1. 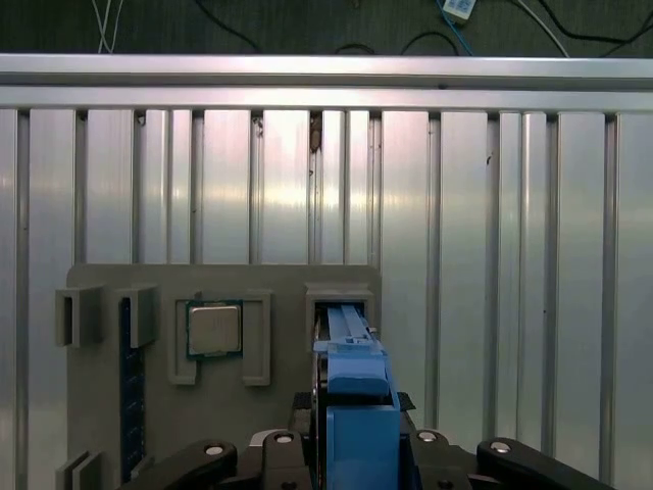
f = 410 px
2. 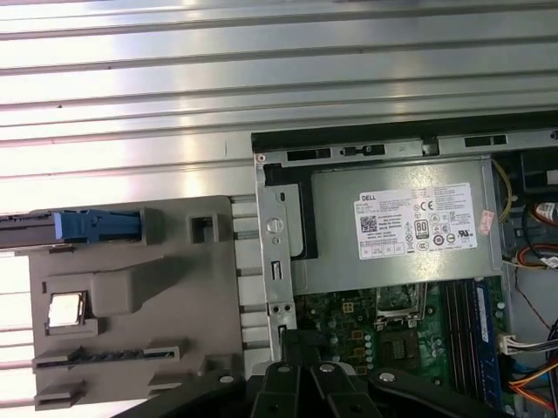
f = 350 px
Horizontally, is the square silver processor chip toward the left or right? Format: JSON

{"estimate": "left"}

